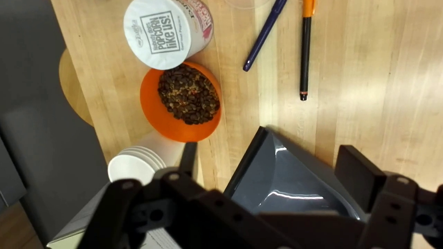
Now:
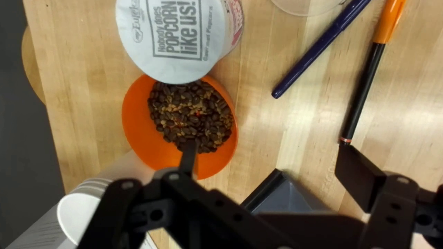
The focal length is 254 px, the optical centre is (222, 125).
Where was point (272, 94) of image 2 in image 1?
[243, 68]
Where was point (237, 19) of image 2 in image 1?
[203, 20]
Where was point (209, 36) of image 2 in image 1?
[182, 34]
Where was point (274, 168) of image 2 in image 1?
[259, 126]
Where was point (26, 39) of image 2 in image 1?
[63, 67]
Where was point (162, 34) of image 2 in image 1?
[154, 39]
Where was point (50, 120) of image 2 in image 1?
[93, 119]
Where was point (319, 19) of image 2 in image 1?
[263, 8]
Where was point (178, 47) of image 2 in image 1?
[165, 45]
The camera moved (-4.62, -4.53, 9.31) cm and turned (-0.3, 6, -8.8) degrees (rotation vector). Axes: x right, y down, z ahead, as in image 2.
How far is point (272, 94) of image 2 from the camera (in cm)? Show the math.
Match in image 1: (243, 68)
Lens distortion: small
With the camera's turn undone = (243, 68) rotated by (0.3, -6, 8.8) degrees = (225, 69)
Parallax in x = 225 - 272 = -47 px
Pixels from centre = 225 - 222 = 3 px
Depth = (focal length * move right - pixels from centre * move ahead) / parallax = (254 * (-4.62) - 3 * 9.31) / (-47) = (-1173.48 - 27.93) / (-47) = -1201.41 / (-47) = 25.6 cm
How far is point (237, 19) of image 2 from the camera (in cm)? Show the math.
Match in image 1: (203, 20)
Lens distortion: small
With the camera's turn undone = (203, 20) rotated by (0.3, -6, 8.8) degrees = (193, 14)
Parallax in x = 193 - 237 = -44 px
Pixels from centre = 193 - 222 = -29 px
Depth = (focal length * move right - pixels from centre * move ahead) / parallax = (254 * (-4.62) - (-29) * 9.31) / (-44) = (-1173.48 - (-269.99)) / (-44) = -903.49 / (-44) = 20.5 cm
